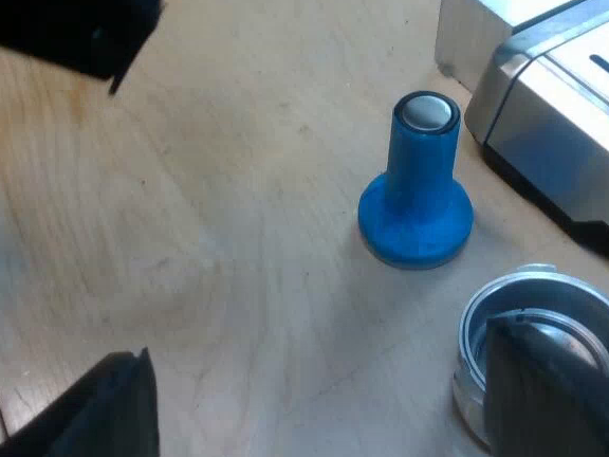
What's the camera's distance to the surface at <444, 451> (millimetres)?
234 mm
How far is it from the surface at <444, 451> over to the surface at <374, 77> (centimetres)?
20.4 cm
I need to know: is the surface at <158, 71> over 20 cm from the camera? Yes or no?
yes
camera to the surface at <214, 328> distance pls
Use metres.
0.270 m
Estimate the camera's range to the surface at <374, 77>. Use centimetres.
35.6 cm
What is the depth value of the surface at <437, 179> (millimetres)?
253 mm
